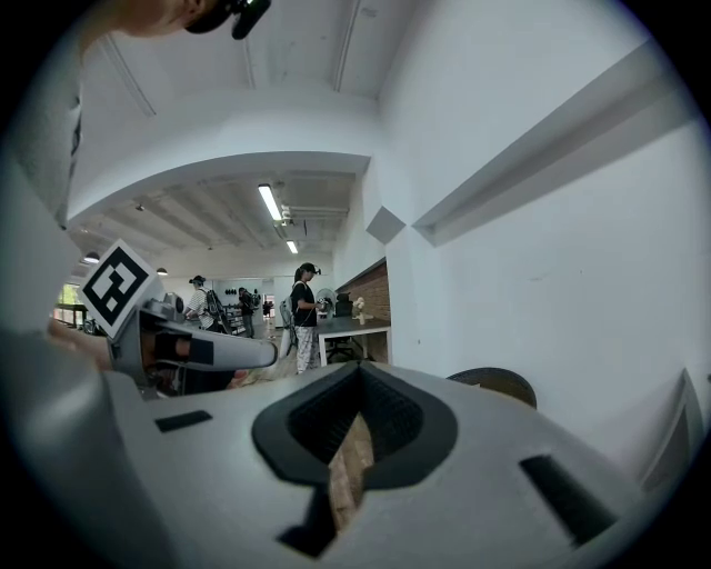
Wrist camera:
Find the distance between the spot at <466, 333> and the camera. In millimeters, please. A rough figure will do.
781 mm
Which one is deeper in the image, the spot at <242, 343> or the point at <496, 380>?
the point at <496, 380>
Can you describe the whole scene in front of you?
I'm looking through a wide, round lens into a white-walled room that opens into a larger workspace with lit ceiling lights. Several people are in the background, including one standing beside a table near the wall. Grey gripper parts fill the foreground, and a black-and-white square marker is on the left.
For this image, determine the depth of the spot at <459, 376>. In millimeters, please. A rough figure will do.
698 mm
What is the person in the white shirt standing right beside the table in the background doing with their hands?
That person's shirt is black, not white; their hands are held out over the table.
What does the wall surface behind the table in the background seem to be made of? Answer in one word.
Brick
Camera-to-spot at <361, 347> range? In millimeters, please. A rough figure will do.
3062 mm
